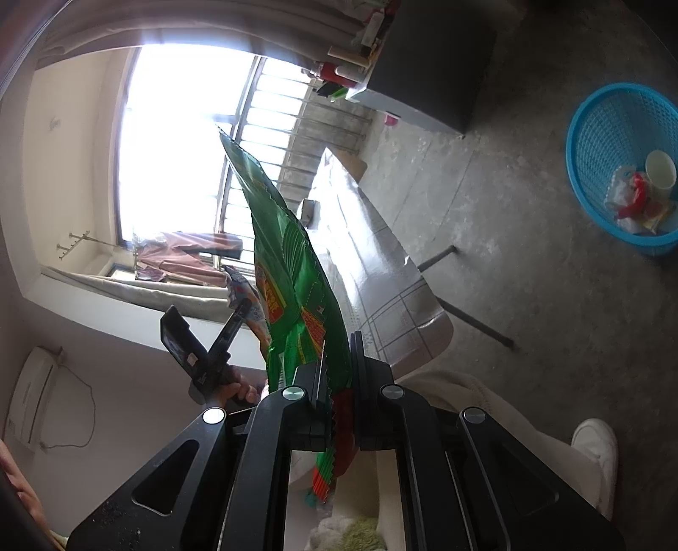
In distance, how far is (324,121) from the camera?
6.140 feet

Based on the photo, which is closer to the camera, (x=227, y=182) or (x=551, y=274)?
(x=551, y=274)

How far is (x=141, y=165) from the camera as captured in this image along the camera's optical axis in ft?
5.827

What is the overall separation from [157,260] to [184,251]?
26.3 centimetres

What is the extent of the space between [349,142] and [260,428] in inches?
90.56

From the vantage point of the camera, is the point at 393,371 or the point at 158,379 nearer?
the point at 393,371

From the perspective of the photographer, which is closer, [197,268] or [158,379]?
[158,379]

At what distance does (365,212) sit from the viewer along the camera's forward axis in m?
0.320

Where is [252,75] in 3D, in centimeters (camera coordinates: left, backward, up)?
(74.8, -148.9, 160.6)

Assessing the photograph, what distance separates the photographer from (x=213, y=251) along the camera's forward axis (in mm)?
2060

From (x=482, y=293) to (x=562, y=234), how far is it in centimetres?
28.7

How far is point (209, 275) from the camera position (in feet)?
5.933

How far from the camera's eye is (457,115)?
747 mm

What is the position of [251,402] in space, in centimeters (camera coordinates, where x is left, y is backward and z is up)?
(13.0, -31.1, -16.9)

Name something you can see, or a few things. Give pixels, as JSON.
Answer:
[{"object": "blue basket", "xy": [593, 140]}, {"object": "green snack bag", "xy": [288, 271]}, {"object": "paper cup", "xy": [660, 169]}]

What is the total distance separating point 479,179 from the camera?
0.709 metres

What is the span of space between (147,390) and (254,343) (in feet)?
2.752

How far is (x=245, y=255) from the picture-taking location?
2.498m
